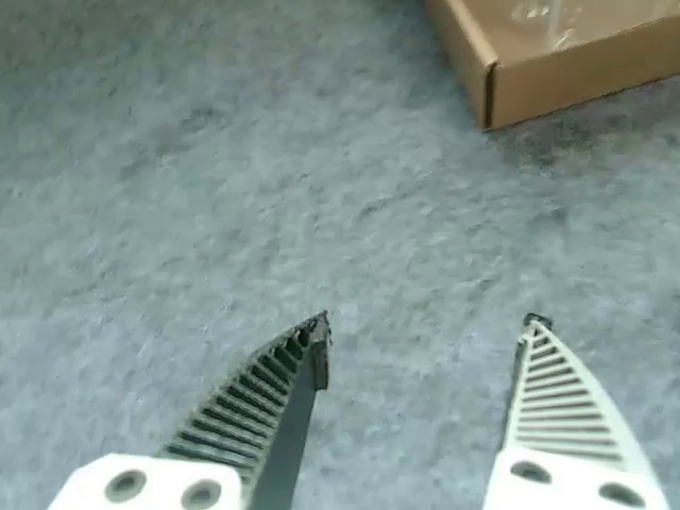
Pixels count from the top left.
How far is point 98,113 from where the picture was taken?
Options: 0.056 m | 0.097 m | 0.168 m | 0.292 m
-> 0.292 m
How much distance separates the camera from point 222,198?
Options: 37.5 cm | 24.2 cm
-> 24.2 cm
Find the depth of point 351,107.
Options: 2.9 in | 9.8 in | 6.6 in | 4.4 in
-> 9.8 in
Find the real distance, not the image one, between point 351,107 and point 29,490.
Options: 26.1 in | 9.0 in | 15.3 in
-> 9.0 in
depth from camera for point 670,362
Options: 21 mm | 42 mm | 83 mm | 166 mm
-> 166 mm
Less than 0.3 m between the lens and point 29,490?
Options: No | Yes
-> Yes
